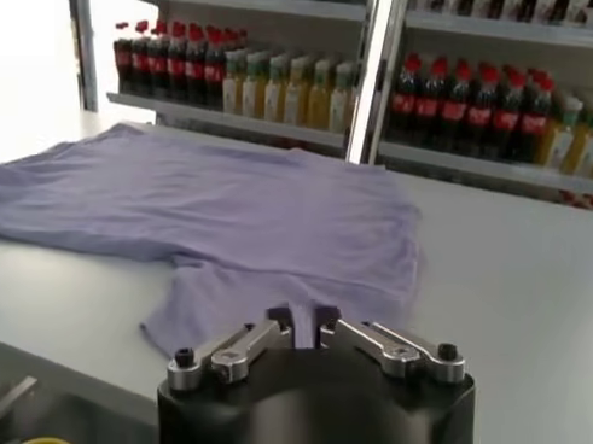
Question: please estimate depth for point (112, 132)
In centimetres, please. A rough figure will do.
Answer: 75 centimetres

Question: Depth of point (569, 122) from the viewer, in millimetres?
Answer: 1048 millimetres

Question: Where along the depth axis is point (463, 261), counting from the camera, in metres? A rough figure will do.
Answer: 0.47 metres

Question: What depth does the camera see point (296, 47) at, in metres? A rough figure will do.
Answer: 1.46 metres

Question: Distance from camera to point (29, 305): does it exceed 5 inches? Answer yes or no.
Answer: Yes

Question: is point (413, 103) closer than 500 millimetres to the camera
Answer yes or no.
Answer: No

